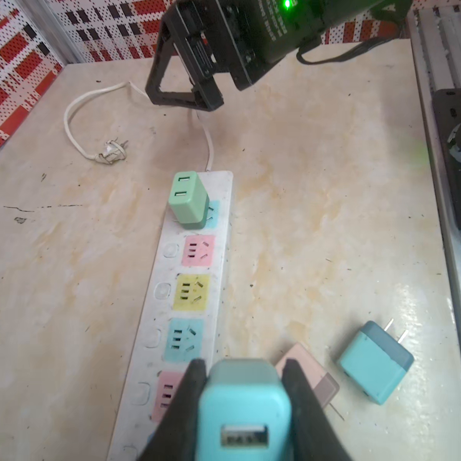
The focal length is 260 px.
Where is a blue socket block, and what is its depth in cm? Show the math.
Location: (186, 329)
Edges: (167, 339), (201, 342)
Size in the image = sqrt((201 - 167)^2 + (342 - 339)^2) = 34 px
True size ≈ 3.3 cm
Distance = focal length * true size / size in the image = 260 * 3.3 / 34 = 25.2 cm
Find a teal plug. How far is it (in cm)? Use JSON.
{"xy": [375, 360], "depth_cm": 20.6}
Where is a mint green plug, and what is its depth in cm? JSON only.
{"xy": [189, 196], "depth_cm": 25.1}
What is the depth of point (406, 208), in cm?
28.9
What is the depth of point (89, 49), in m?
0.63
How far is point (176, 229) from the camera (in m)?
0.29
